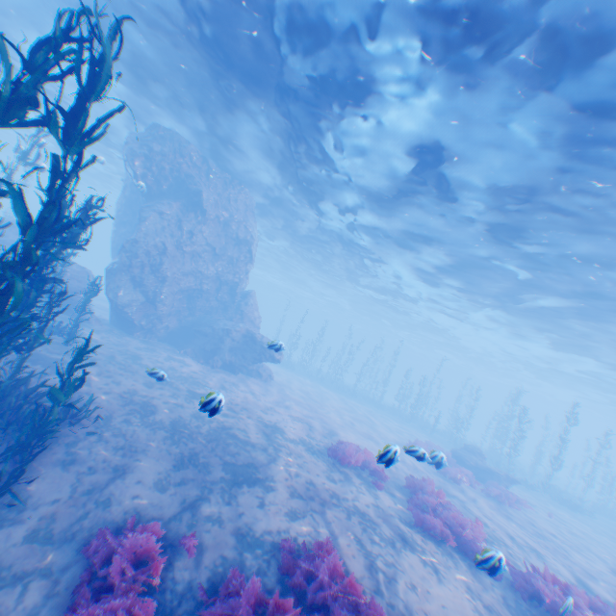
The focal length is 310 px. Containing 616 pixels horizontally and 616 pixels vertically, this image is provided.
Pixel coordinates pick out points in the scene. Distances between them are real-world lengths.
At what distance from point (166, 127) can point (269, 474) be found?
826 inches

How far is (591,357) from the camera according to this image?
2812 centimetres

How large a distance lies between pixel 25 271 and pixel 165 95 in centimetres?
1530

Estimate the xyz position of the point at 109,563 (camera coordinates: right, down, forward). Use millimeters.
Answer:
(-3375, 4340, 5230)

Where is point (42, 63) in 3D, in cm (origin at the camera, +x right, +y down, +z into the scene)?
(-431, -398, 500)

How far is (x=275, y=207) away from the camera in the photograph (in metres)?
24.9

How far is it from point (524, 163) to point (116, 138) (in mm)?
28144

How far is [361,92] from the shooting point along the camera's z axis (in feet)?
36.1

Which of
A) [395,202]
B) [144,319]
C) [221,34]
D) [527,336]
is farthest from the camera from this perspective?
[527,336]

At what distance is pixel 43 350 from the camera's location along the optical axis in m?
10.7

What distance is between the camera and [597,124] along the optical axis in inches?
345

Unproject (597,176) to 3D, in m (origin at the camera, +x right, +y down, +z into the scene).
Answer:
(9.70, -4.41, 10.33)

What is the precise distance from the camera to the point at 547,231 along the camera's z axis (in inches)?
552

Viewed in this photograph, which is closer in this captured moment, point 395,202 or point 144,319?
point 395,202

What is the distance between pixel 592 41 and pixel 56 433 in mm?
15698

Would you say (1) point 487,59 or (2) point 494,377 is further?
(2) point 494,377

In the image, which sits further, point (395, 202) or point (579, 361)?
point (579, 361)

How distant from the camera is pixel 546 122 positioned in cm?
930

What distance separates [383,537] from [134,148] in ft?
74.5

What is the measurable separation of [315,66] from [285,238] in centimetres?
2139

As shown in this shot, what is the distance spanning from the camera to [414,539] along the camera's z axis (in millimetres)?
8508

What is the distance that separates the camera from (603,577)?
12016 mm

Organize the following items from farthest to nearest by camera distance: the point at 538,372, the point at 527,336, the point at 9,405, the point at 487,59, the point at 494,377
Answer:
1. the point at 494,377
2. the point at 538,372
3. the point at 527,336
4. the point at 487,59
5. the point at 9,405
